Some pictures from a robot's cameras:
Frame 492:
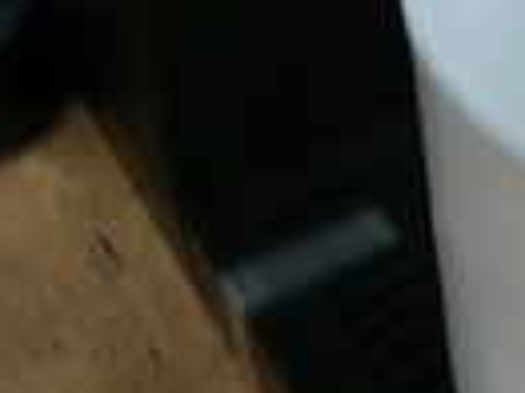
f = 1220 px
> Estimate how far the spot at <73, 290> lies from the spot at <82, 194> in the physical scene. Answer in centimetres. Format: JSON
{"answer_cm": 2.7}
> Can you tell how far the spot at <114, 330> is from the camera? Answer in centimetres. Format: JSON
{"answer_cm": 25.6}
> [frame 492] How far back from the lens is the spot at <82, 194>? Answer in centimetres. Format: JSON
{"answer_cm": 28.3}
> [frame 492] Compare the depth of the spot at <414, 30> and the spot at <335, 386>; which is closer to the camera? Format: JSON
{"answer": "spot at <414, 30>"}
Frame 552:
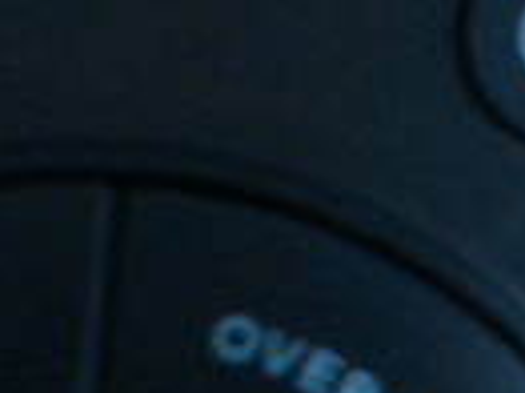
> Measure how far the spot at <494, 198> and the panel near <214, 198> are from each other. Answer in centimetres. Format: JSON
{"answer_cm": 1.5}
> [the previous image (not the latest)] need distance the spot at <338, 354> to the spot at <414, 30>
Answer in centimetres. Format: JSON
{"answer_cm": 8.6}
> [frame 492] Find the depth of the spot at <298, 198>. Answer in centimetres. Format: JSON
{"answer_cm": 23.2}
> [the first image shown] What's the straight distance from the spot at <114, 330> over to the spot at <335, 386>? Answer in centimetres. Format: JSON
{"answer_cm": 6.7}
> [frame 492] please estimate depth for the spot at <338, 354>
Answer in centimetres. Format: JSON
{"answer_cm": 20.8}
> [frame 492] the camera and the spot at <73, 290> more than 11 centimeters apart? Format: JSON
{"answer": true}
